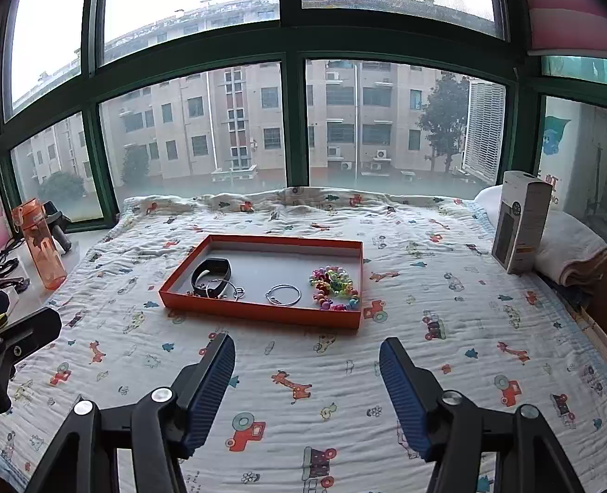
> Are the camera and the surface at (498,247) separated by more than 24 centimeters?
Yes.
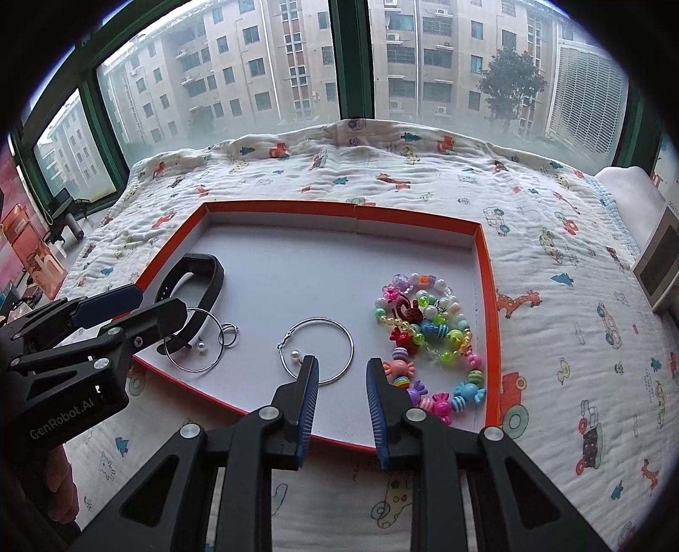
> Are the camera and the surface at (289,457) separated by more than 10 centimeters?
No.
